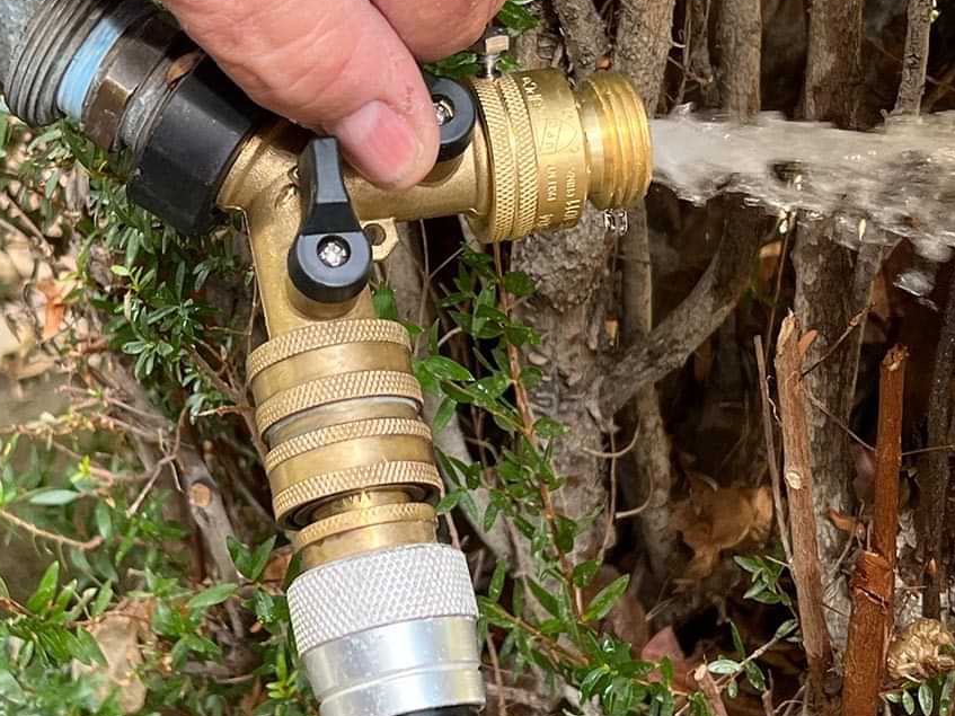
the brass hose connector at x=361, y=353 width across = 0.070 m
